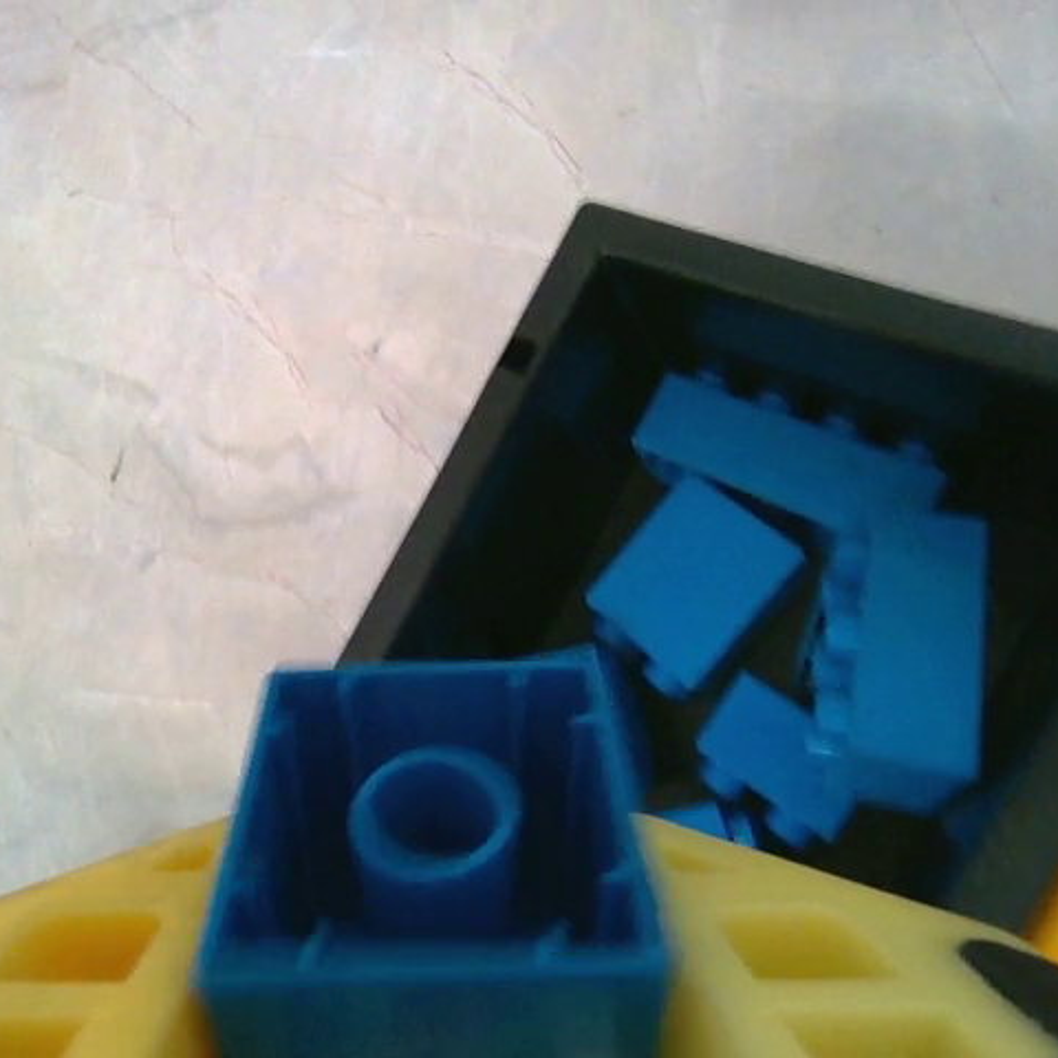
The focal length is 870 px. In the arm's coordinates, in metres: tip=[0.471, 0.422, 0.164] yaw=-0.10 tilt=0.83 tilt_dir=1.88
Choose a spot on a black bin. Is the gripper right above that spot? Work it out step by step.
Black bin: pixel (479, 519)
Going straight down, the gripper lands at: (437, 858)
Offset right in the image ~ -0.020 m (as if seen from straight overhead; perspective puts the point's pixel right of the landing spot)
Offset up in the image ~ 0.060 m
Image right, in the arm's axes = (cos(yaw), sin(yaw)) = (cos(-0.10), sin(-0.10)) = (0.995, -0.100)
Image up, in the arm's axes = (-sin(yaw), cos(yaw)) = (0.100, 0.995)
Move = offset right * image right + offset up * image up = -0.020 * (0.995, -0.100) + 0.060 * (0.100, 0.995) = (-0.014, 0.062) m
New position = tip + move = (0.471, 0.422) + (-0.014, 0.062) = (0.457, 0.484) m
Distance to move = sqrt((-0.014)**2 + 0.062**2) = 0.064 m
Lined up (within 0.02 m)? 0.064 >= 0.02, so no
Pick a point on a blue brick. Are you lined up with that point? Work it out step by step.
Blue brick: pixel (435, 884)
Going straight down, the gripper lands at: (437, 858)
Offset right in the image ~ 0.009 m
Offset up in the image ~ -0.001 m
Image right, in the arm's axes = (cos(yaw), sin(yaw)) = (cos(-0.10), sin(-0.10)) = (0.995, -0.100)
Image up, in the arm's axes = (-sin(yaw), cos(yaw)) = (0.100, 0.995)
Move = offset right * image right + offset up * image up = 0.009 * (0.995, -0.100) + (-0.001) * (0.100, 0.995) = (0.009, -0.002) m
New position = tip + move = (0.471, 0.422) + (0.009, -0.002) = (0.480, 0.420) m
Distance to move = sqrt(0.009**2 + (-0.002)**2) = 0.009 m
Lined up (within 0.02 m)? 0.009 < 0.02, so yes
